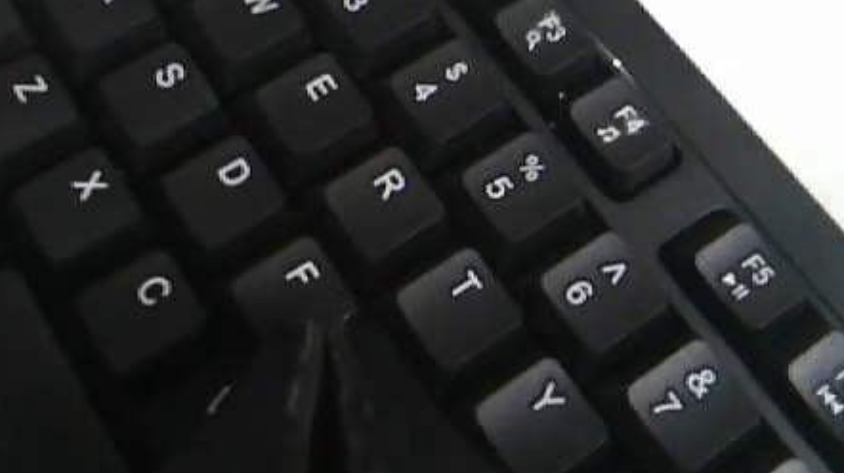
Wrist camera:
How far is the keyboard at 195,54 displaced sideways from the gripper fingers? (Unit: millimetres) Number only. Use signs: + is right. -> -20
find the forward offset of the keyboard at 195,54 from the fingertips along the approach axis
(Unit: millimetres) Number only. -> 46
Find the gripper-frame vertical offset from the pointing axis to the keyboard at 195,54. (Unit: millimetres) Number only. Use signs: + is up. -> 39
